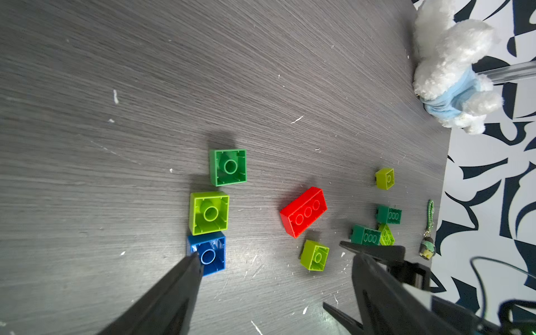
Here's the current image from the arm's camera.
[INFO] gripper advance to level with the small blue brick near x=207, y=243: 0.064 metres.
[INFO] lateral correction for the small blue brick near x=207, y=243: Left.
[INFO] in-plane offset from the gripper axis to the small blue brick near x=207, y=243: Left by 0.062 metres, down by 0.058 metres.
